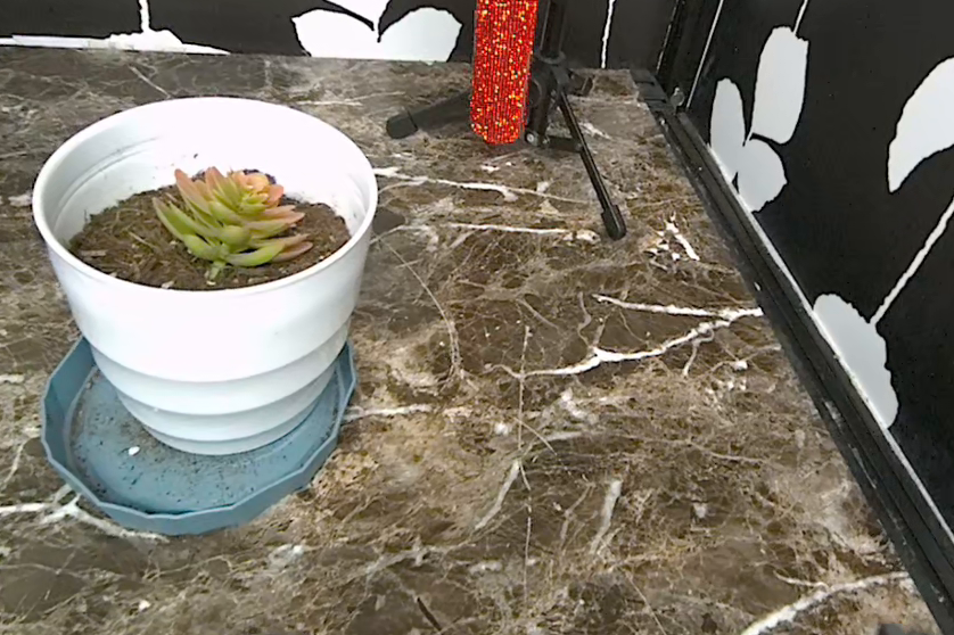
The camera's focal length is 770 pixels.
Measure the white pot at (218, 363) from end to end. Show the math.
Real span ~ 14.9 cm
Opposite edges: (163, 101), (297, 418)
Apparent span = sqrt((297 - 163)**2 + (418 - 101)**2) = 344 px
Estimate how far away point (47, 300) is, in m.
0.408
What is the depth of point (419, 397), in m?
0.415
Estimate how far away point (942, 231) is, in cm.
48.6
